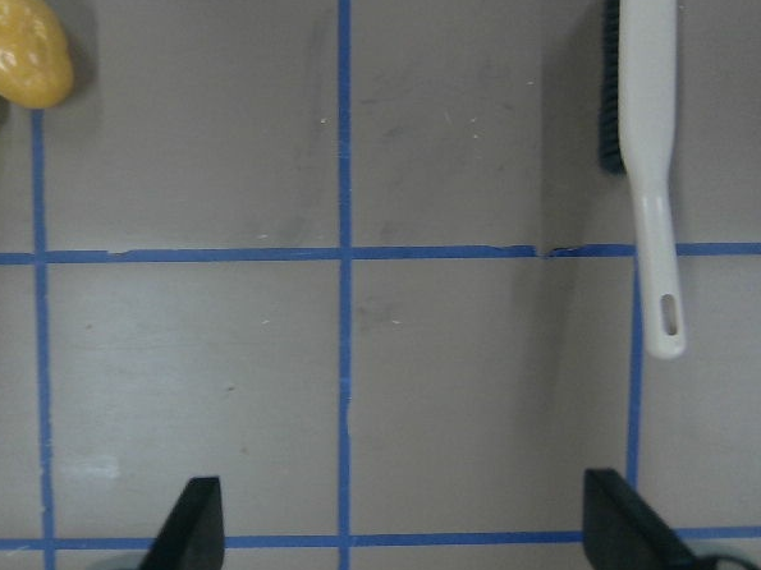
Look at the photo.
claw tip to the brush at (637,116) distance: 0.358 m
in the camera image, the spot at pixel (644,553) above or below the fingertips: below
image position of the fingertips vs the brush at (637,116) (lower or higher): lower
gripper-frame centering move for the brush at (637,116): right by 0.184 m, up by 0.140 m
